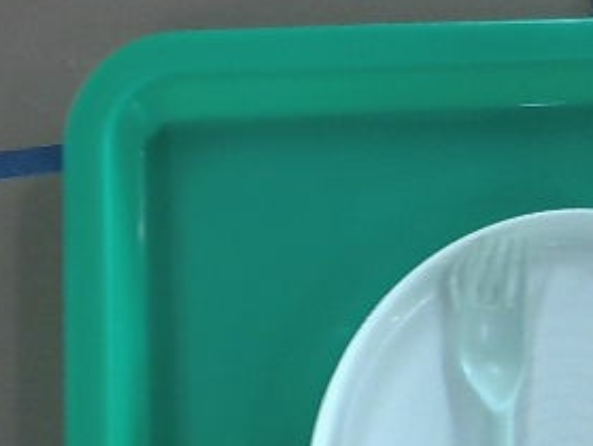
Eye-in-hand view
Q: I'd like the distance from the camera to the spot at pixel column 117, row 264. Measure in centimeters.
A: Approx. 31.1 cm.
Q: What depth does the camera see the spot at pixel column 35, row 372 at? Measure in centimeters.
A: Approx. 33.1 cm.
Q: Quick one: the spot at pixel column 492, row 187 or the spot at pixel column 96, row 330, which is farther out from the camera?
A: The spot at pixel column 492, row 187.
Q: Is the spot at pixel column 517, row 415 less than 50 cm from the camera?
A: Yes.
